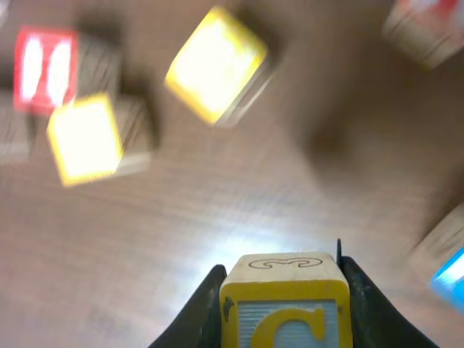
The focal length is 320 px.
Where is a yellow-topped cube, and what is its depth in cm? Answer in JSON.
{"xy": [82, 131], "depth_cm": 14.0}
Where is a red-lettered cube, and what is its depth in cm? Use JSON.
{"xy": [68, 63], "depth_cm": 13.7}
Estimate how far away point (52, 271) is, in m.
0.19
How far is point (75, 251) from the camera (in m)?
0.18
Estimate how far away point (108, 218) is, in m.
0.18
